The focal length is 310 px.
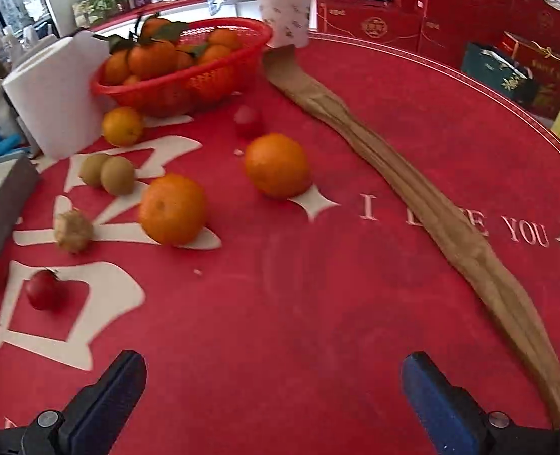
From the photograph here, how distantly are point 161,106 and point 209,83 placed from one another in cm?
4.4

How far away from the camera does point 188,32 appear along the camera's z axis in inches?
11.58

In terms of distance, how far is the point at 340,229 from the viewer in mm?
166

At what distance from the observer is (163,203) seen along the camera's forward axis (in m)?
0.145

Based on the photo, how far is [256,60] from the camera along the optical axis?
24.1cm

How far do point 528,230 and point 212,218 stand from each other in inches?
8.10

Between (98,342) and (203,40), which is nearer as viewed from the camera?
(98,342)

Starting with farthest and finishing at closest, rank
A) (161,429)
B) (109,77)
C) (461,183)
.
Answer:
(109,77)
(461,183)
(161,429)

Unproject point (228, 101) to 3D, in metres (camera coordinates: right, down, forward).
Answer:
(-0.044, -0.112, 0.255)

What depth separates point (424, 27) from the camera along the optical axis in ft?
3.222

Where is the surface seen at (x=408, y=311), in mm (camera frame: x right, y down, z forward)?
(62, 39, 135)

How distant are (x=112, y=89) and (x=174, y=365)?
20.1cm

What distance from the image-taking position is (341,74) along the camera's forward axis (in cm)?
27.8

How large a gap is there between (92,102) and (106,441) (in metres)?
0.269

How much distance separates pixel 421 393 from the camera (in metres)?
0.086

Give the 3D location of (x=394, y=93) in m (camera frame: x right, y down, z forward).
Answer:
(0.105, -0.125, 0.254)

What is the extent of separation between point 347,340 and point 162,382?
3.44 inches

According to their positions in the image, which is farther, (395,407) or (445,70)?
(445,70)

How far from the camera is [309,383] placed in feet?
0.391

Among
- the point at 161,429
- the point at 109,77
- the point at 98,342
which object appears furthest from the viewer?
the point at 109,77

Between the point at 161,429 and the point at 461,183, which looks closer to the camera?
the point at 161,429

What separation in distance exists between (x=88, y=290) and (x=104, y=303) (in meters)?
0.017

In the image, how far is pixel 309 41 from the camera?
1.119 ft
